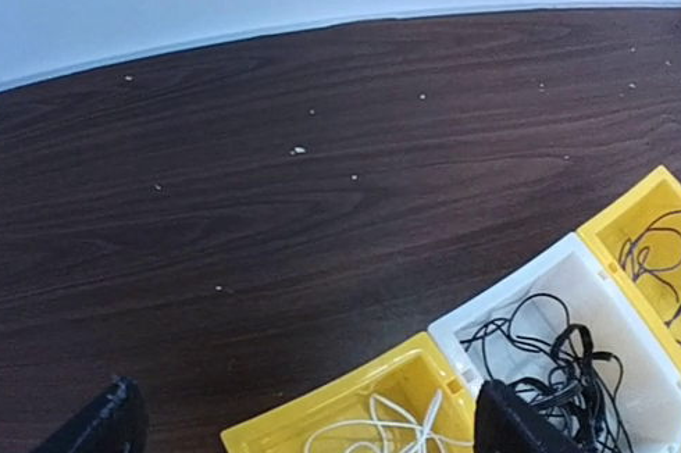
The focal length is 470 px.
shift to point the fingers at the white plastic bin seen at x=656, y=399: Right: 21.8 cm, down: 13.2 cm.
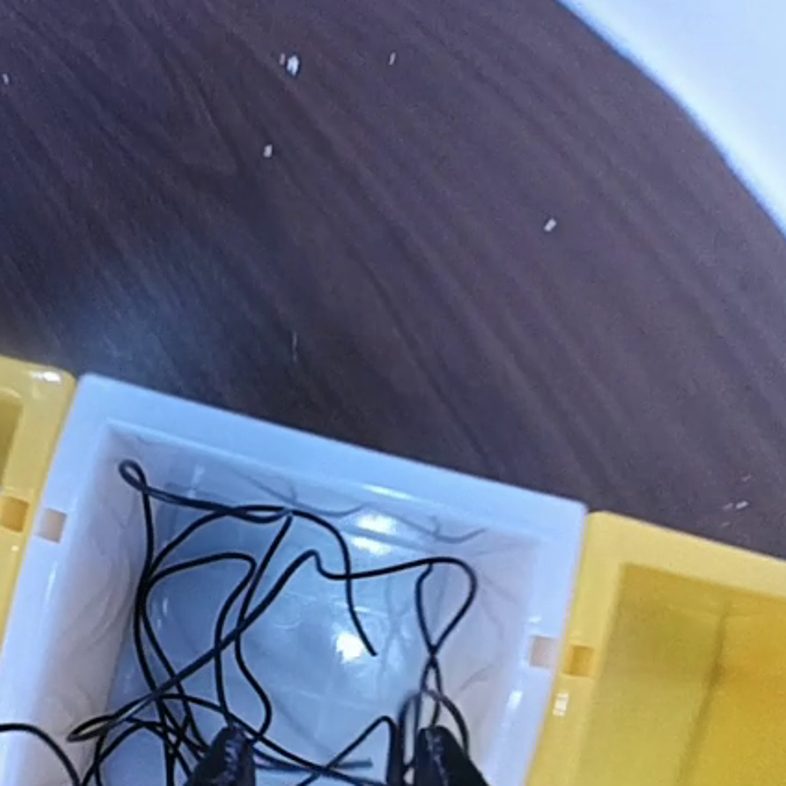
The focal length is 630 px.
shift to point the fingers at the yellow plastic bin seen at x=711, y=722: Right: 15.1 cm, down: 10.0 cm.
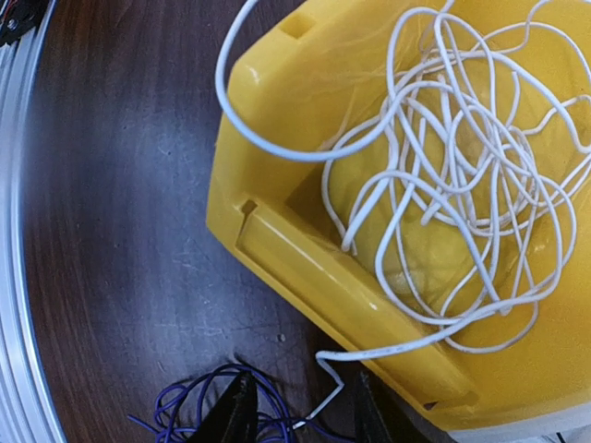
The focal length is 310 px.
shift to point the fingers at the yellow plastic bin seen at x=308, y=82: Right: 0.1 cm, up: 8.9 cm.
